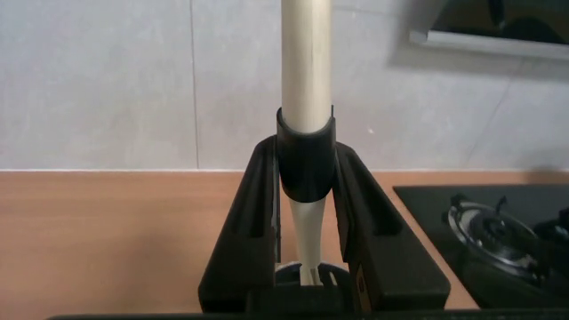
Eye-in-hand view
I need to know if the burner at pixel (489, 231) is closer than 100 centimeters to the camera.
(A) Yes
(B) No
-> A
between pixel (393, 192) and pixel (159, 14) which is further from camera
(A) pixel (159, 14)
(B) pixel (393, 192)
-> B
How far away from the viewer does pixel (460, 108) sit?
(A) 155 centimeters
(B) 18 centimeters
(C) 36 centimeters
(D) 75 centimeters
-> D
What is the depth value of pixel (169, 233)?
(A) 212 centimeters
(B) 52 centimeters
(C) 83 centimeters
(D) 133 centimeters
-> B
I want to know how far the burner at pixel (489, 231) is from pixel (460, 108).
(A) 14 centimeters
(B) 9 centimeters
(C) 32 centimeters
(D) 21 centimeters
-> C
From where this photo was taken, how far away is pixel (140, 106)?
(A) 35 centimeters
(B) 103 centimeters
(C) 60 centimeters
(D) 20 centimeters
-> C
